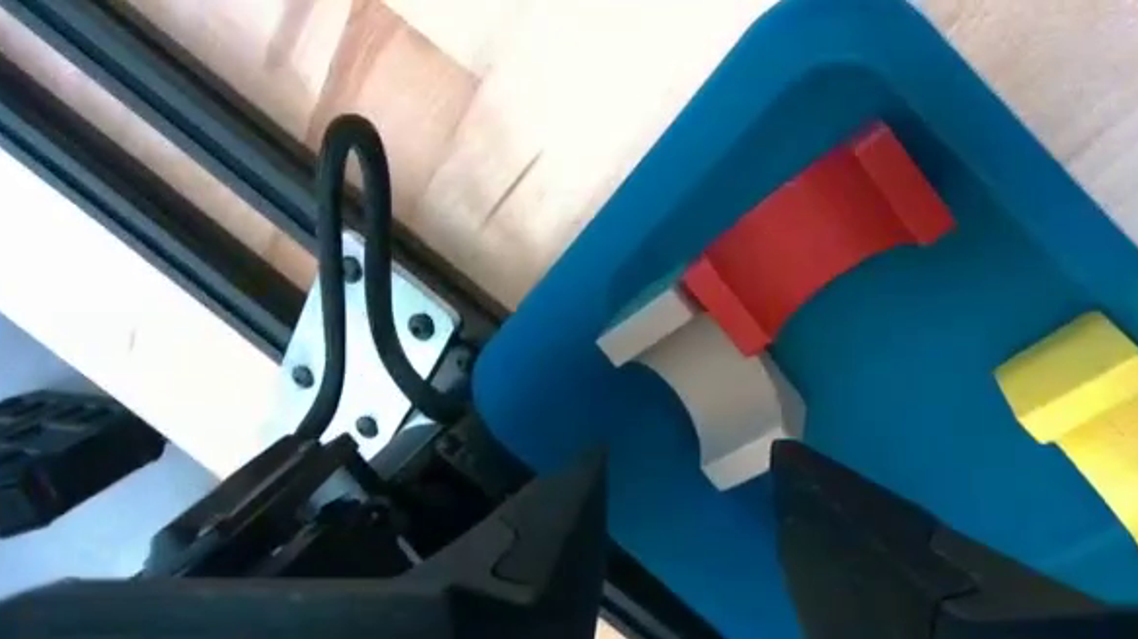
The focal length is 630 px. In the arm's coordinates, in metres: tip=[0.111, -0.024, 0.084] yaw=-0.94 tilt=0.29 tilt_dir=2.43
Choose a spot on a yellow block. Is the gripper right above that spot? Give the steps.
Yellow block: at (1105, 421)
Where the gripper would land: (725, 331)
Gap right in the picture ~ 0.096 m
Gap up in the picture ~ -0.017 m
Picture right, in the arm's axes = (cos(yaw), sin(yaw)) = (cos(-0.94), sin(-0.94)) = (0.590, -0.808)
Picture up, in the arm's axes = (-sin(yaw), cos(yaw)) = (0.808, 0.590)
Move = gap right * picture right + gap up * picture up = 0.096 * (0.590, -0.808) + (-0.017) * (0.808, 0.590) = (0.043, -0.088) m
Target = tip + move = (0.111, -0.024) + (0.043, -0.088) = (0.154, -0.112) m
Length of the move = sqrt(0.043**2 + (-0.088)**2) = 0.098 m
Lined up (within 0.02 m)? 0.098 >= 0.02, so no
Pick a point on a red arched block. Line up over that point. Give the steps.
Red arched block: at (815, 223)
Where the gripper would land: (725, 331)
Gap right in the picture ~ 0.020 m
Gap up in the picture ~ 0.029 m
Picture right, in the arm's axes = (cos(yaw), sin(yaw)) = (cos(-0.94), sin(-0.94)) = (0.590, -0.808)
Picture up, in the arm's axes = (-sin(yaw), cos(yaw)) = (0.808, 0.590)
Move = gap right * picture right + gap up * picture up = 0.020 * (0.590, -0.808) + 0.029 * (0.808, 0.590) = (0.035, 0.001) m
Target = tip + move = (0.111, -0.024) + (0.035, 0.001) = (0.146, -0.023) m
Length of the move = sqrt(0.035**2 + 0.001**2) = 0.035 m
Lined up already (within 0.02 m)? 0.035 >= 0.02, so no
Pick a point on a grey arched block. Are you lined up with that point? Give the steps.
Grey arched block: at (718, 398)
Where the gripper would land: (725, 331)
Gap right in the picture ~ -0.002 m
Gap up in the picture ~ -0.022 m
Picture right, in the arm's axes = (cos(yaw), sin(yaw)) = (cos(-0.94), sin(-0.94)) = (0.590, -0.808)
Picture up, in the arm's axes = (-sin(yaw), cos(yaw)) = (0.808, 0.590)
Move = gap right * picture right + gap up * picture up = -0.002 * (0.590, -0.808) + (-0.022) * (0.808, 0.590) = (-0.019, -0.011) m
Target = tip + move = (0.111, -0.024) + (-0.019, -0.011) = (0.092, -0.035) m
Length of the move = sqrt((-0.019)**2 + (-0.011)**2) = 0.022 m
Lined up (within 0.02 m)? 0.022 >= 0.02, so no
